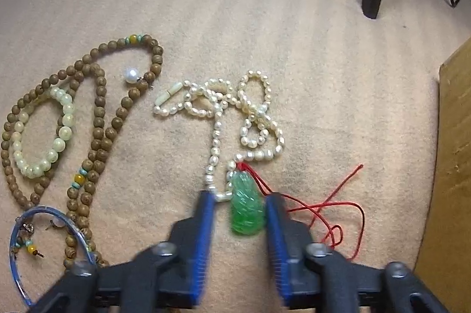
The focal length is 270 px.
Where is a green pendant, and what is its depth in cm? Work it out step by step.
Location: (245, 209)
Opposite edges: (247, 172), (247, 236)
Apparent size = 236 - 172 = 64 px
Physical size ≈ 3.0 cm
Distance = focal length × physical size / apparent size = 270 × 3.0 / 64 = 12.7 cm
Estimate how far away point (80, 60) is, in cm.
14.8
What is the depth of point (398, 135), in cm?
13.2
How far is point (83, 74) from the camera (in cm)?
14.8
